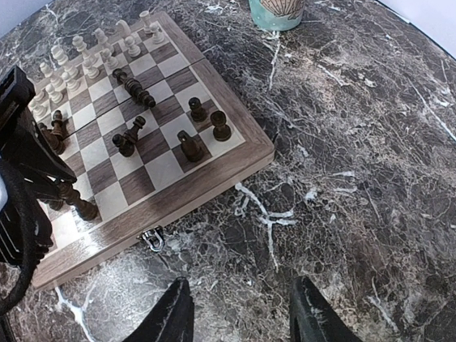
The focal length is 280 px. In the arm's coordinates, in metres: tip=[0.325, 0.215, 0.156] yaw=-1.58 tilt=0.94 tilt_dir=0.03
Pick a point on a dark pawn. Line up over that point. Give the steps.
Dark pawn: at (218, 117)
Where the gripper would land: (251, 287)
Error right in the image ≈ -0.025 m
Error up in the image ≈ 0.139 m
Image right, in the arm's axes = (cos(yaw), sin(yaw)) = (cos(-1.58), sin(-1.58)) = (-0.009, -1.000)
Image up, in the arm's axes = (-sin(yaw), cos(yaw)) = (1.000, -0.009)
Move = error right · image right + error up · image up = -0.025 · (-0.009, -1.000) + 0.139 · (1.000, -0.009) = (0.139, 0.024) m
Target = tip + move = (0.325, 0.215) + (0.139, 0.024) = (0.464, 0.239) m
Distance to move = √(0.139² + 0.024²) = 0.141 m
Lined up already (within 0.02 m)? 0.141 ≥ 0.02, so no
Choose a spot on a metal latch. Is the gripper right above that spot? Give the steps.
Metal latch: at (153, 237)
Where the gripper would land: (251, 287)
Error right in the image ≈ -0.090 m
Error up in the image ≈ 0.043 m
Image right, in the arm's axes = (cos(yaw), sin(yaw)) = (cos(-1.58), sin(-1.58)) = (-0.009, -1.000)
Image up, in the arm's axes = (-sin(yaw), cos(yaw)) = (1.000, -0.009)
Move = error right · image right + error up · image up = -0.090 · (-0.009, -1.000) + 0.043 · (1.000, -0.009) = (0.044, 0.090) m
Target = tip + move = (0.325, 0.215) + (0.044, 0.090) = (0.369, 0.305) m
Distance to move = √(0.044² + 0.090²) = 0.100 m
Lined up (within 0.02 m)? 0.100 ≥ 0.02, so no
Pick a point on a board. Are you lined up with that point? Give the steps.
Board: at (140, 192)
Where the gripper would land: (251, 287)
Error right in the image ≈ -0.102 m
Error up in the image ≈ 0.082 m
Image right, in the arm's axes = (cos(yaw), sin(yaw)) = (cos(-1.58), sin(-1.58)) = (-0.009, -1.000)
Image up, in the arm's axes = (-sin(yaw), cos(yaw)) = (1.000, -0.009)
Move = error right · image right + error up · image up = -0.102 · (-0.009, -1.000) + 0.082 · (1.000, -0.009) = (0.083, 0.101) m
Target = tip + move = (0.325, 0.215) + (0.083, 0.101) = (0.408, 0.316) m
Distance to move = √(0.083² + 0.101²) = 0.131 m
Lined up (within 0.02 m)? 0.131 ≥ 0.02, so no
